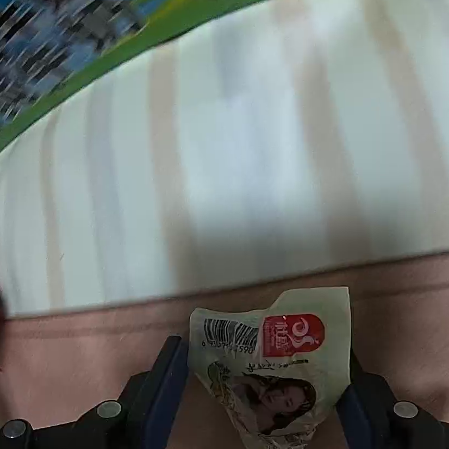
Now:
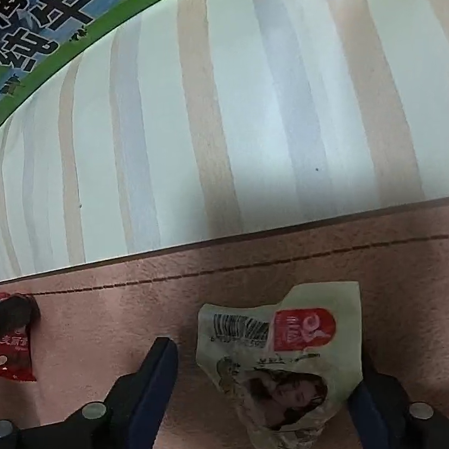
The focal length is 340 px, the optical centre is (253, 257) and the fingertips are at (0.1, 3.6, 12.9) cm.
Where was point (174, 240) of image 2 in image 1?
[145, 294]
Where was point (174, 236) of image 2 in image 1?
[145, 290]
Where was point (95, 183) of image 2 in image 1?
[74, 235]
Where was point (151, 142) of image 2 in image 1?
[125, 201]
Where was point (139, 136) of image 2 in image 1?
[114, 194]
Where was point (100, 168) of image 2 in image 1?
[79, 223]
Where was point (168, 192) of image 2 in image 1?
[140, 247]
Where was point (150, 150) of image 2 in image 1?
[124, 208]
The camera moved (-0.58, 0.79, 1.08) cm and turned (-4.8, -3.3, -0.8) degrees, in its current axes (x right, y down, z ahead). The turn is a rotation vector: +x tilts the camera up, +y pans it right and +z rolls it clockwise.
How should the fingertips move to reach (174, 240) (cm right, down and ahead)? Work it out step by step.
Match in image 1: (145, 294)
Lens distortion: too large to triangulate
Depth ~ 11.0 cm
Right of the camera = (x - centre x) * depth / focal length = (174 - 253) * 11.0 / 340 = -2.6 cm
Down from the camera = (y - centre y) * depth / focal length = (240 - 257) * 11.0 / 340 = -0.6 cm
From the fingertips = (right, down, depth) - fingertips = (-2.6, -0.6, 11.0) - (0.1, 3.6, 12.9) = (-2.7, -4.2, -1.9) cm
Would the fingertips close on that exact spot? no
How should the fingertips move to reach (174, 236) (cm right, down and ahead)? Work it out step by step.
Match in image 1: (145, 290)
Lens distortion: too large to triangulate
Depth ~ 11.0 cm
Right of the camera = (x - centre x) * depth / focal length = (174 - 253) * 11.0 / 340 = -2.6 cm
Down from the camera = (y - centre y) * depth / focal length = (236 - 257) * 11.0 / 340 = -0.7 cm
From the fingertips = (right, down, depth) - fingertips = (-2.6, -0.7, 11.0) - (0.1, 3.6, 12.9) = (-2.7, -4.3, -1.9) cm
Would the fingertips close on that exact spot? no
